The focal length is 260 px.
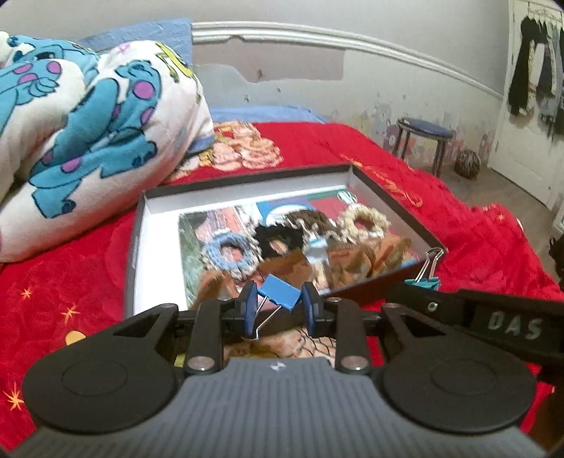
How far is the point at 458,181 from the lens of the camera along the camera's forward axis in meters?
1.708

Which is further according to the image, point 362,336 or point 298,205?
point 298,205

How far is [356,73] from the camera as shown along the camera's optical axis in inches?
45.55

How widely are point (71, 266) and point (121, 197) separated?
12.1 cm

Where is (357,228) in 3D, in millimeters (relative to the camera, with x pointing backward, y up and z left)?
(-326, -5, -100)

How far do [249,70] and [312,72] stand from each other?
1.003 ft

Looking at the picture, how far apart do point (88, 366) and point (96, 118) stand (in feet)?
1.140

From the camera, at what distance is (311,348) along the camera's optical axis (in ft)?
0.670

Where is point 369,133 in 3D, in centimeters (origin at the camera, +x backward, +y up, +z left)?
(-139.2, 52.5, -52.6)

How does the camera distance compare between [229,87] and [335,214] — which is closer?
[335,214]

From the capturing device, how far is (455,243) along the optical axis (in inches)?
11.62

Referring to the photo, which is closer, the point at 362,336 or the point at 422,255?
the point at 362,336

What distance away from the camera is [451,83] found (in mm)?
1383

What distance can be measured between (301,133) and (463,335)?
24.73 inches

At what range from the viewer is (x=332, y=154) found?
0.530 m

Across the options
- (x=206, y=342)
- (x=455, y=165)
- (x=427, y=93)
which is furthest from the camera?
(x=455, y=165)

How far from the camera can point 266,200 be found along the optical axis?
36.8 centimetres

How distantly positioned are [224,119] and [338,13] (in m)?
0.852

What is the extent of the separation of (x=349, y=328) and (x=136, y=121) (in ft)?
1.155

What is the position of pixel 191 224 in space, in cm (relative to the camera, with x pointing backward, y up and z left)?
(-32.0, -0.1, 11.0)

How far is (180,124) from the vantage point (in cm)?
37.9

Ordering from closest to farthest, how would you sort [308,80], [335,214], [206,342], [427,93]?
1. [206,342]
2. [335,214]
3. [308,80]
4. [427,93]

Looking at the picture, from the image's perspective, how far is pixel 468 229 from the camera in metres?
0.308
